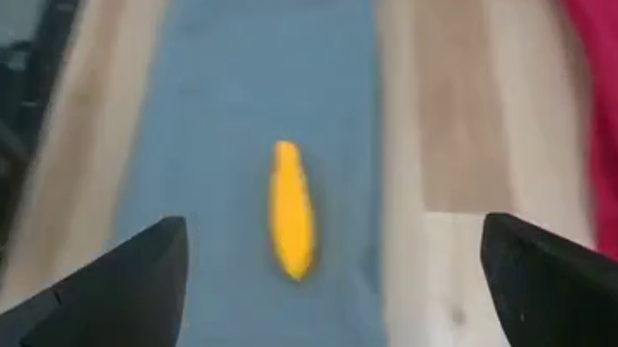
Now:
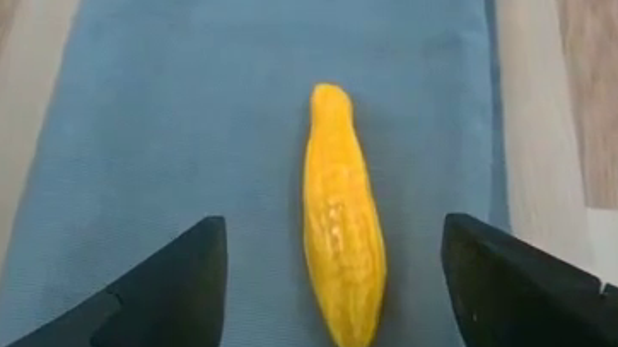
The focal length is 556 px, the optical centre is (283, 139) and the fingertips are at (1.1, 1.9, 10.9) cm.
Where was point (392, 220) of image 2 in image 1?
[319, 215]
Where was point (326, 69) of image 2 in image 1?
[284, 130]
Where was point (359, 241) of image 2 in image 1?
[300, 224]
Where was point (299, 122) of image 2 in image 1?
[269, 161]
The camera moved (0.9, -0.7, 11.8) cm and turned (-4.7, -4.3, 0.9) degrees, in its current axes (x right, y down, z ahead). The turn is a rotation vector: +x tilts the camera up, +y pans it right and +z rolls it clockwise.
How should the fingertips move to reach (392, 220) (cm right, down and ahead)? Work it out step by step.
In image 1: (319, 215)
Lens distortion: small
With the camera's turn undone = (319, 215) rotated by (4.7, 4.3, -0.9) degrees = (362, 168)
Disparity in y = 168 − 220 = -52 px
Pixels from centre = 168 − 139 = 29 px
Depth = (focal length × move down − pixels from centre × move ahead) / disparity = (556 × (-0.7) − 29 × 11.8) / (-52) = (-389.2 − 342.2) / (-52) = -731.4 / (-52) = 14.1 cm
Right of the camera = (x − centre x) × depth / focal length = (392 − 283) × 14.1 / 556 = 2.8 cm
Down from the camera = (y − centre y) × depth / focal length = (220 − 139) × 14.1 / 556 = 2.1 cm
Offset = (right, down, depth) − fingertips = (2.8, 2.1, 14.1) − (1.1, 1.9, 10.9) = (1.7, 0.2, 3.2) cm
Would closing now pinch that exact spot? no
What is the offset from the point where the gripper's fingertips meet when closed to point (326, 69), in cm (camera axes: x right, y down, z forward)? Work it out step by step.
In image 1: (284, 130)
Lens distortion: small, but the shift is too small to rely on once the turn is undone
Estimated depth ≈ 14.8 cm
Right of the camera = (x − centre x) × depth / focal length = (326 − 283) × 14.8 / 556 = 1.1 cm
Down from the camera = (y − centre y) × depth / focal length = (69 − 139) × 14.8 / 556 = -1.9 cm
Offset = (right, down, depth) − fingertips = (1.1, -1.9, 14.8) − (1.1, 1.9, 10.9) = (0.0, -3.8, 3.9) cm
Would closing now pinch that exact spot? no
